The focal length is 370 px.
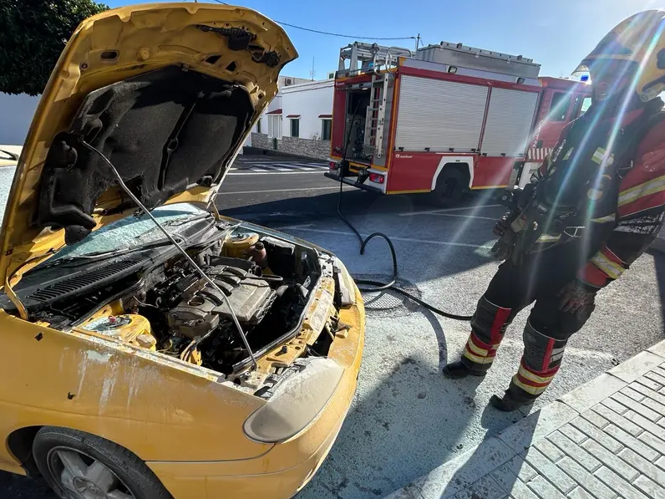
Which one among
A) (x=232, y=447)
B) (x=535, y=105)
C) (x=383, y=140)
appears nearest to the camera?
(x=232, y=447)

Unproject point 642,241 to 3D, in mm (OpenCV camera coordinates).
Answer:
(1646, -40, 2000)

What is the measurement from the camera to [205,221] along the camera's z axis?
2886mm

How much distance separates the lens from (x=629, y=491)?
1873 millimetres

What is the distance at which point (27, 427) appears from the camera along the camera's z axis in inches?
60.6

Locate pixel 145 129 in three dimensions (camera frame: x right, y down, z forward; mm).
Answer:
(-917, -586, 1845)

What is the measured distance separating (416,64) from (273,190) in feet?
14.9

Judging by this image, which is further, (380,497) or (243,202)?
(243,202)

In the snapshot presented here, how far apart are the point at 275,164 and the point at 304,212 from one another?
943cm

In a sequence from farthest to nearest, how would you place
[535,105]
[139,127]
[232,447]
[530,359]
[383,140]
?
[535,105]
[383,140]
[530,359]
[139,127]
[232,447]

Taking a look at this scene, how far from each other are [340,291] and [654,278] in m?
4.70

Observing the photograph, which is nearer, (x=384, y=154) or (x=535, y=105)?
(x=384, y=154)

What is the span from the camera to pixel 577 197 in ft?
7.69

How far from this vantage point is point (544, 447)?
6.90ft

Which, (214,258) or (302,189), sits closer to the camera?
(214,258)

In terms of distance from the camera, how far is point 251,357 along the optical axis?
5.13 feet

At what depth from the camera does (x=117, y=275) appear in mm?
1912

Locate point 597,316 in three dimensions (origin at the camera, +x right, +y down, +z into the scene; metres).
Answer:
(2.73, 0.70, 3.83)

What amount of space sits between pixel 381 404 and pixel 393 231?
167 inches

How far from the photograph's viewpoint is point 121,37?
1.39 m

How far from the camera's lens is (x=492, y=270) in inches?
192

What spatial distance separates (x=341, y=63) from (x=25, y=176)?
823 centimetres

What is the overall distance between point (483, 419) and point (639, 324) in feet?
7.93
